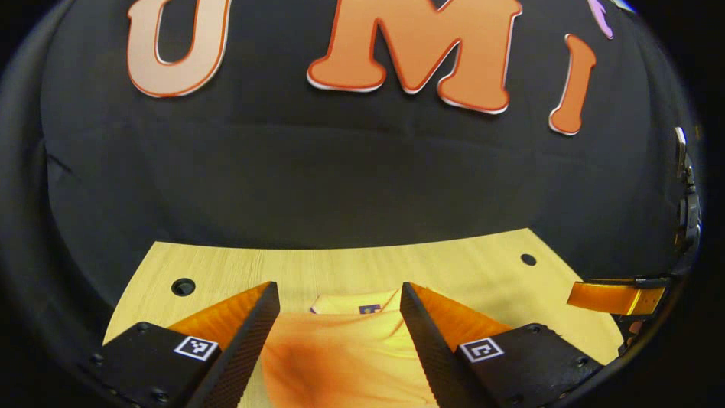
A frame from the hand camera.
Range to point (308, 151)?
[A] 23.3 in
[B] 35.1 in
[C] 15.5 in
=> C
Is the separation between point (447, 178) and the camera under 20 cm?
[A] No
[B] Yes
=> A
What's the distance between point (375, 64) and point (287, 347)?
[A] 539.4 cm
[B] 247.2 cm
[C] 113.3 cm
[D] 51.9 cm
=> D
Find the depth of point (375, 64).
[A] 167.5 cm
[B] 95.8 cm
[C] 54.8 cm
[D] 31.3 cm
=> D
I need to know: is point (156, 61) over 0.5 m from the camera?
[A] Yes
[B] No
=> B
